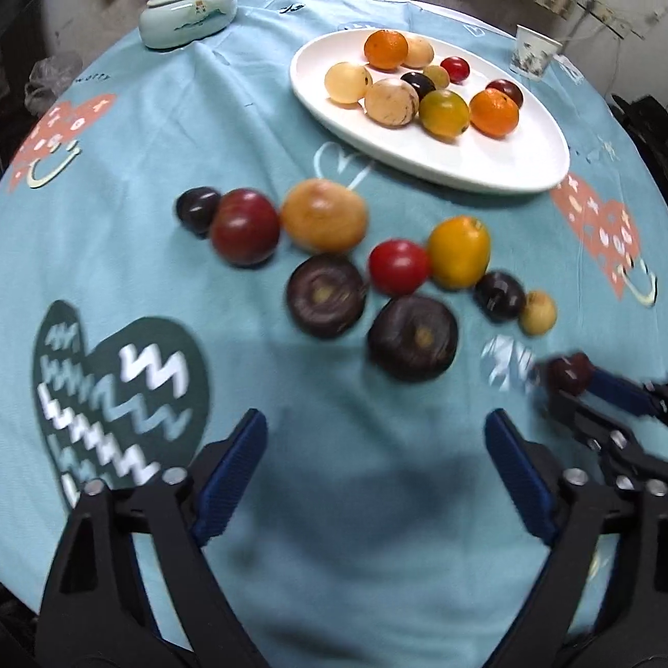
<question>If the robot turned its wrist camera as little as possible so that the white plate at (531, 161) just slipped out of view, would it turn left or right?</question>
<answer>Left</answer>
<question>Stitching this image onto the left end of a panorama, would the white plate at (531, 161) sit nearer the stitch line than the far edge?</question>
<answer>Yes</answer>
